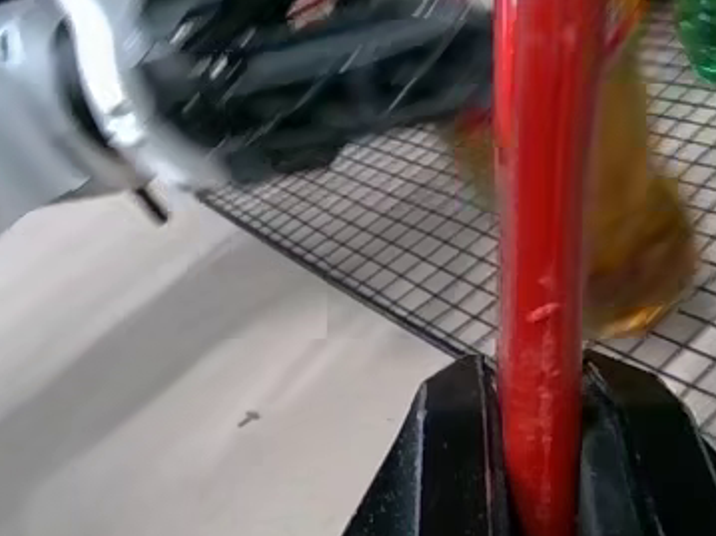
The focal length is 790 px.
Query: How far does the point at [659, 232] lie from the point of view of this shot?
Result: About 0.205 m.
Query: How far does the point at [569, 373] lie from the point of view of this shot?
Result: About 0.065 m.
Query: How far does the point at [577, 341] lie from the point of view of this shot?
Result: About 0.064 m.
